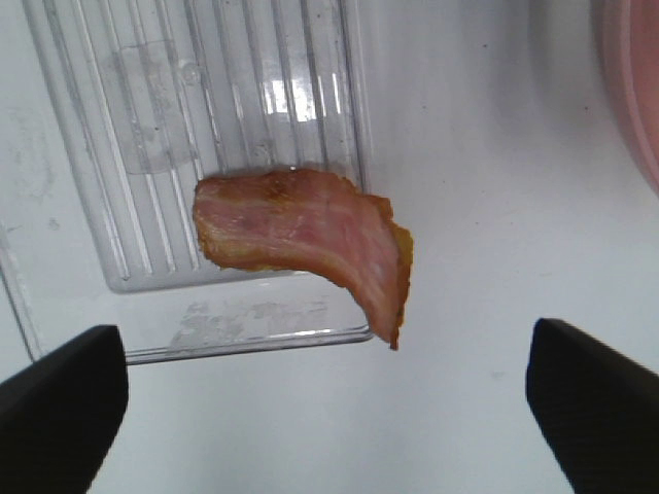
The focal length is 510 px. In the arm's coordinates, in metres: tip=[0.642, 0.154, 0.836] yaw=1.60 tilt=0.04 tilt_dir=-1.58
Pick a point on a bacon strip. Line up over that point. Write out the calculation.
Bacon strip: pixel (309, 242)
Where the gripper would land: (332, 222)
Error right in the image ≈ -0.009 m
Error up in the image ≈ -0.012 m
Image right, in the arm's axes = (cos(yaw), sin(yaw)) = (cos(1.60), sin(1.60)) = (-0.029, 1.000)
Image up, in the arm's axes = (-sin(yaw), cos(yaw)) = (-1.000, -0.029)
Move = error right × image right + error up × image up = -0.009 × (-0.029, 1.000) + (-0.012) × (-1.000, -0.029) = (0.012, -0.009) m
Goal = tip + move = (0.642, 0.154) + (0.012, -0.009) = (0.654, 0.145) m
Distance to move = √(0.012² + (-0.009)²) = 0.015 m
Lined up before moving (within 0.02 m)? 0.015 < 0.02, so yes
